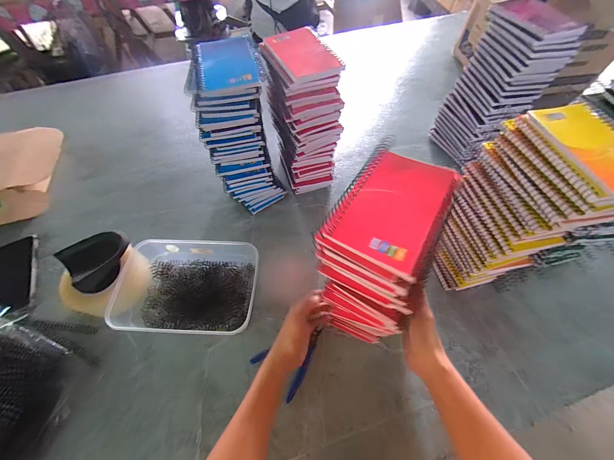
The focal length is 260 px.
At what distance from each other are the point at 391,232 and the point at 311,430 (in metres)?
0.344

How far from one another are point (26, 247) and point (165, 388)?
1.510 ft

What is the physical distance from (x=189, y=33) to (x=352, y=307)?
276.3 cm

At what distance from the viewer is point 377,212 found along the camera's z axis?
248 millimetres

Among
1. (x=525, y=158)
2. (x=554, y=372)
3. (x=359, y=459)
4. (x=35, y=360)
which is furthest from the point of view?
(x=35, y=360)

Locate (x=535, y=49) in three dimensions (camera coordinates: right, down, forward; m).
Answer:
(0.379, -0.300, 0.429)

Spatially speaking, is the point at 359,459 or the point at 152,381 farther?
the point at 152,381

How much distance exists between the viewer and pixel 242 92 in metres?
0.381

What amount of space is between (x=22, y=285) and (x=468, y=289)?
0.879 m

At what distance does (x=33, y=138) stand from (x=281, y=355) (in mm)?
833

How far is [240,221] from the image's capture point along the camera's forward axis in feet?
1.936

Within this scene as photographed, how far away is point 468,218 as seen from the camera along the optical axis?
16.15 inches

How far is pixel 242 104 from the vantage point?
0.403 m

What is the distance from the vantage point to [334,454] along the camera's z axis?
375 mm

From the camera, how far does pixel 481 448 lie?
278mm

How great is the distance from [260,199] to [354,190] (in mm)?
358

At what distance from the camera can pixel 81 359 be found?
1.482 ft

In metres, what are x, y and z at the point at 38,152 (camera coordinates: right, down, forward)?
(-0.693, -0.201, 0.668)

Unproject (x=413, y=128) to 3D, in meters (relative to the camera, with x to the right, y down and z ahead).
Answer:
(0.304, -0.291, 0.738)

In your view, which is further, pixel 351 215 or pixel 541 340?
pixel 541 340

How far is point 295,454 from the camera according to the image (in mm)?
374

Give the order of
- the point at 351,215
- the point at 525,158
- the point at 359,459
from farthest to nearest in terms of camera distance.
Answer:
the point at 359,459 > the point at 525,158 > the point at 351,215
